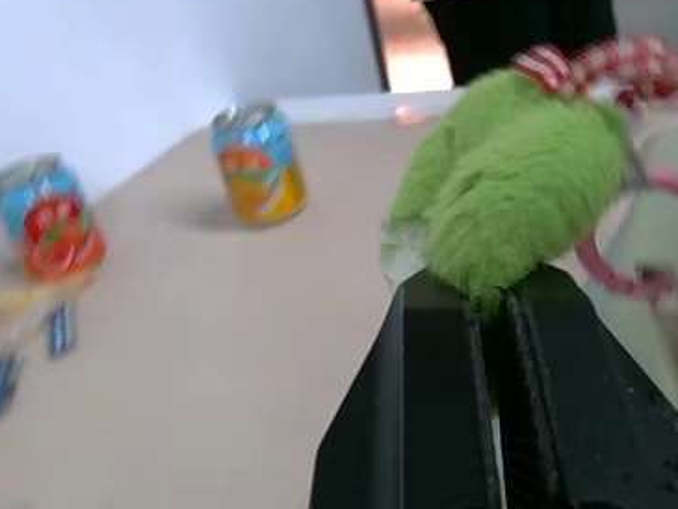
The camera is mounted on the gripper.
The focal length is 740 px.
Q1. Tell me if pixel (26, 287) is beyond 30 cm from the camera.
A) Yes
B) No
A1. A

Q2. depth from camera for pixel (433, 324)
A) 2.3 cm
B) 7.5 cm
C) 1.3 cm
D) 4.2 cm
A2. B

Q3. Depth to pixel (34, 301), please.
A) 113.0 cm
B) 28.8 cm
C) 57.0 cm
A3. C

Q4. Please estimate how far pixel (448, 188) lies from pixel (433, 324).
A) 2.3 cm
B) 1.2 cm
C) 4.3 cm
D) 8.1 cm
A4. A

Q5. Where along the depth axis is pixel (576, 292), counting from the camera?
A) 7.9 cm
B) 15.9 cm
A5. A

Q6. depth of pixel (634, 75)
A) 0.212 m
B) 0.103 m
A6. B

